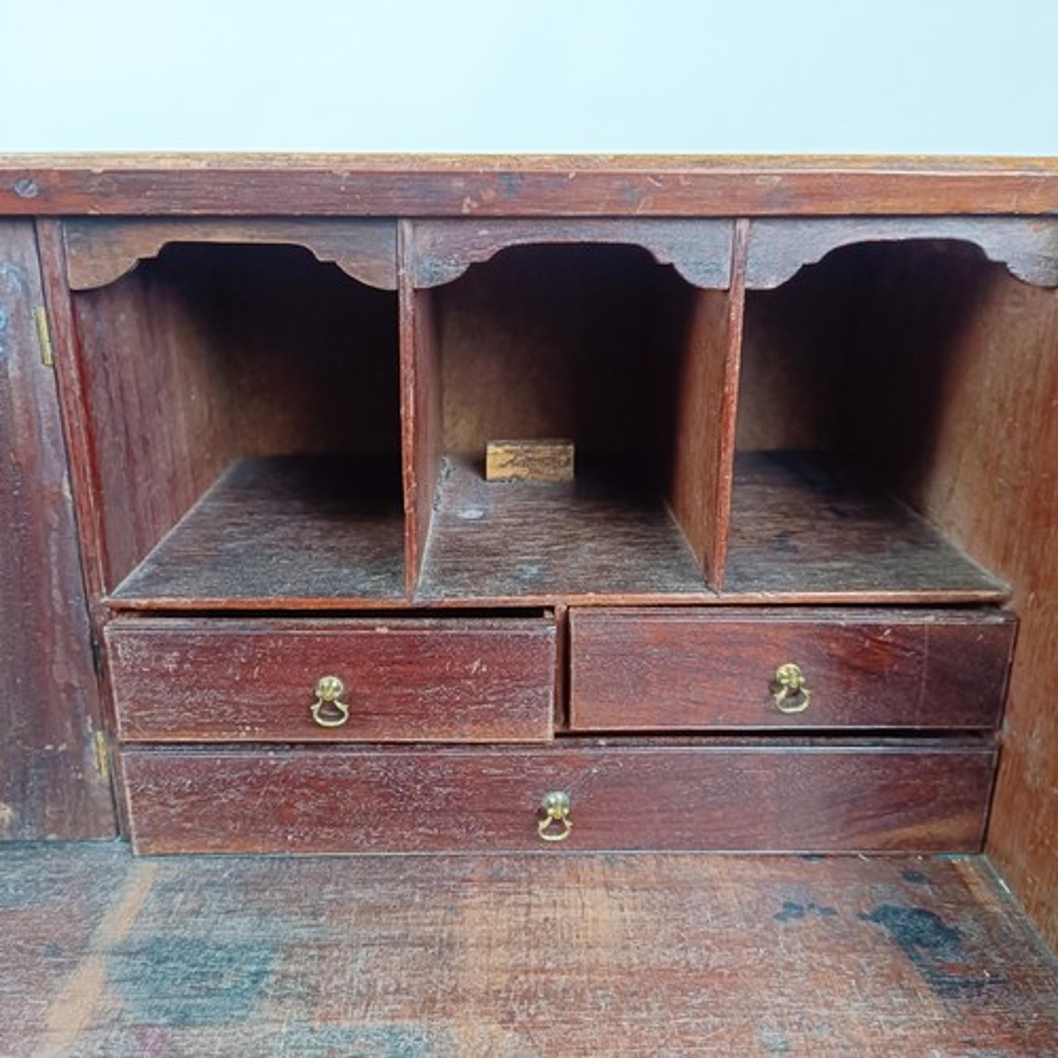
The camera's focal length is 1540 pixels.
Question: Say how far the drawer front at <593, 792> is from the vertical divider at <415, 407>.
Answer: 0.220 meters

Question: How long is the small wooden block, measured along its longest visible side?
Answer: 0.052 meters

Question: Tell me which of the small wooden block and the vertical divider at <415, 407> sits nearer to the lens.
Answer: The vertical divider

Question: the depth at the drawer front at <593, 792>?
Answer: 0.801 meters

